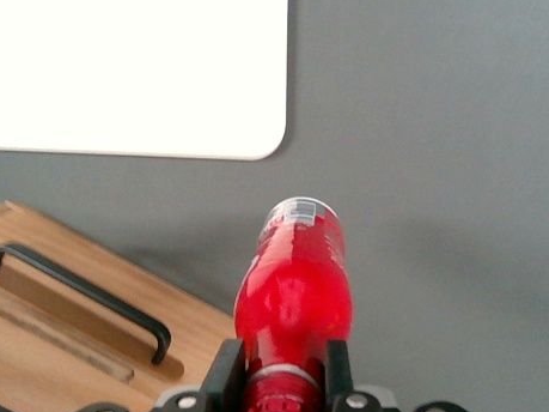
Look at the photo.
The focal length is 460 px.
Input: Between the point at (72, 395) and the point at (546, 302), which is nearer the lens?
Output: The nearer one is the point at (72, 395).
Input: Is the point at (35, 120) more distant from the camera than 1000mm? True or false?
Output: false
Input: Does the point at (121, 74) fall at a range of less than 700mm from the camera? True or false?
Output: true
